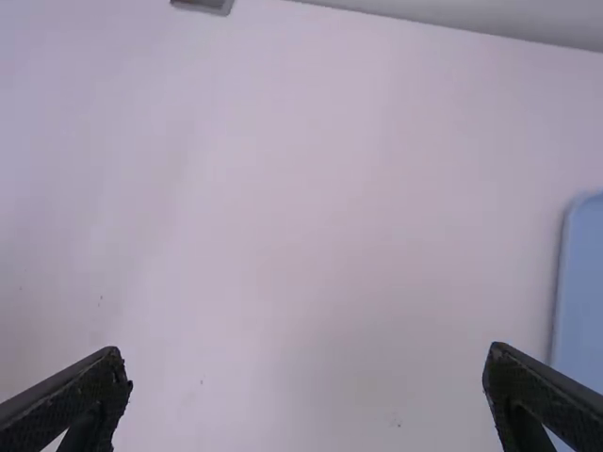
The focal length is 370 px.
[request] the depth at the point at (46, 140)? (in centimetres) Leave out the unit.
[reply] 33.4
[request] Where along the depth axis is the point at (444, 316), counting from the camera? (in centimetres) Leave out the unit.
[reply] 27.4
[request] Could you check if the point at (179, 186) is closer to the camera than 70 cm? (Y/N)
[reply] Y
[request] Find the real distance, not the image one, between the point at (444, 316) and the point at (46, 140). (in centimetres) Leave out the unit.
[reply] 37.4
